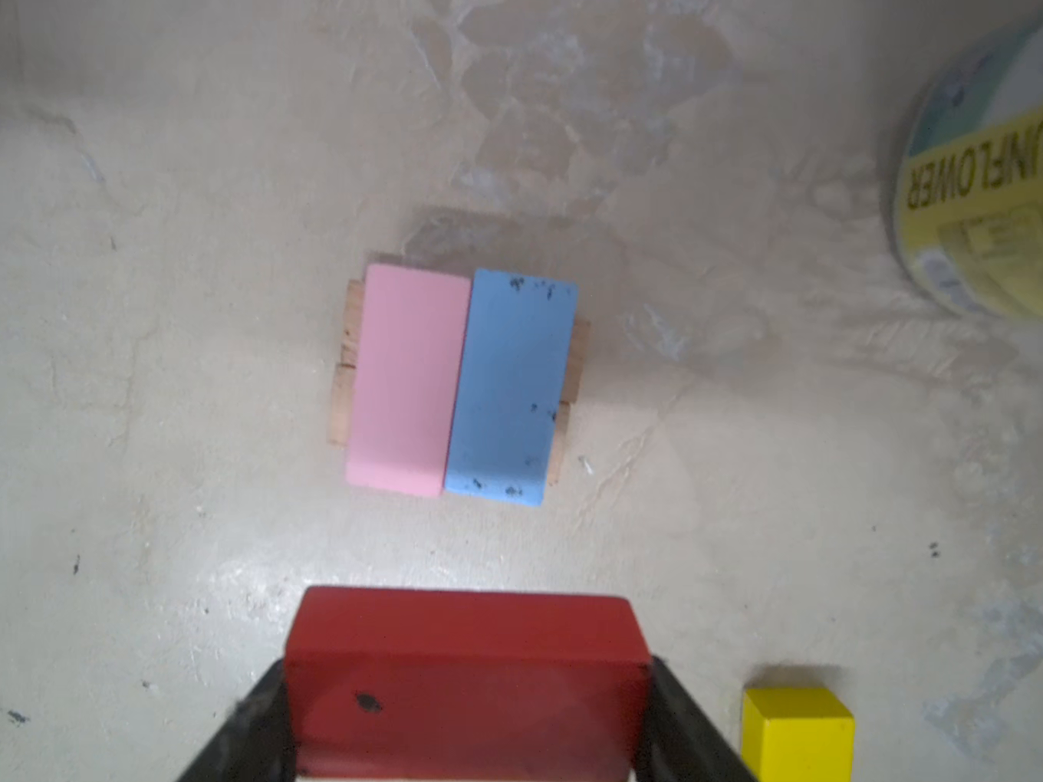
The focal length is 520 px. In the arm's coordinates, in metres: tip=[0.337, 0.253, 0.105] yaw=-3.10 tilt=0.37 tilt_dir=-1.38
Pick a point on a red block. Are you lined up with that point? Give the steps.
Red block: pixel (466, 688)
Going straight down, the gripper lands at: (459, 697)
Offset right in the picture ~ 0.002 m
Offset up in the picture ~ 0.008 m
Picture right, in the arm's axes = (cos(yaw), sin(yaw)) = (cos(-3.10), sin(-3.10)) = (-0.999, -0.042)
Picture up, in the arm's axes = (-sin(yaw), cos(yaw)) = (0.042, -0.999)
Move = offset right * picture right + offset up * picture up = 0.002 * (-0.999, -0.042) + 0.008 * (0.042, -0.999) = (-0.002, -0.008) m
Goal = tip + move = (0.337, 0.253) + (-0.002, -0.008) = (0.335, 0.245) m
Distance to move = sqrt((-0.002)**2 + (-0.008)**2) = 0.008 m
Lined up (within 0.02 m)? 0.008 < 0.02, so yes
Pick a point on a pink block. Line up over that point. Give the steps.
Pink block: pixel (406, 377)
Going straight down, the gripper lands at: (459, 697)
Offset right in the picture ~ -0.018 m
Offset up in the picture ~ 0.052 m
Picture right, in the arm's axes = (cos(yaw), sin(yaw)) = (cos(-3.10), sin(-3.10)) = (-0.999, -0.042)
Picture up, in the arm's axes = (-sin(yaw), cos(yaw)) = (0.042, -0.999)
Move = offset right * picture right + offset up * picture up = -0.018 * (-0.999, -0.042) + 0.052 * (0.042, -0.999) = (0.020, -0.051) m
Goal = tip + move = (0.337, 0.253) + (0.020, -0.051) = (0.357, 0.202) m
Distance to move = sqrt(0.020**2 + (-0.051)**2) = 0.055 m
Lined up before moving (within 0.02 m)? 0.055 >= 0.02, so no
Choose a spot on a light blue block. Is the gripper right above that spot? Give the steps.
Light blue block: pixel (510, 385)
Going straight down, the gripper lands at: (459, 697)
Offset right in the picture ~ 0.012 m
Offset up in the picture ~ 0.050 m
Picture right, in the arm's axes = (cos(yaw), sin(yaw)) = (cos(-3.10), sin(-3.10)) = (-0.999, -0.042)
Picture up, in the arm's axes = (-sin(yaw), cos(yaw)) = (0.042, -0.999)
Move = offset right * picture right + offset up * picture up = 0.012 * (-0.999, -0.042) + 0.050 * (0.042, -0.999) = (-0.010, -0.050) m
Goal = tip + move = (0.337, 0.253) + (-0.010, -0.050) = (0.327, 0.203) m
Distance to move = sqrt((-0.010)**2 + (-0.050)**2) = 0.051 m
Lined up (within 0.02 m)? 0.051 >= 0.02, so no
